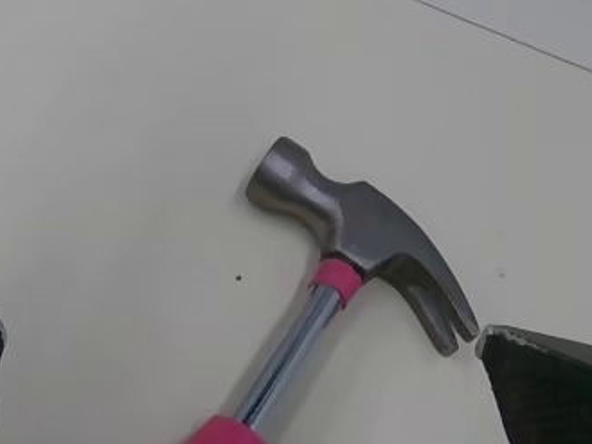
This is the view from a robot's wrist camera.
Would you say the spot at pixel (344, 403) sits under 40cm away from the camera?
Yes
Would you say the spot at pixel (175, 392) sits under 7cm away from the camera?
No
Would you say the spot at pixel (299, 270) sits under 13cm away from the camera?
No
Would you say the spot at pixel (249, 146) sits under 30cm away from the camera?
Yes
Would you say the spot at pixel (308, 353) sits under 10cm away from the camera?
No
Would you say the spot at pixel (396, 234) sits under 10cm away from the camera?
No
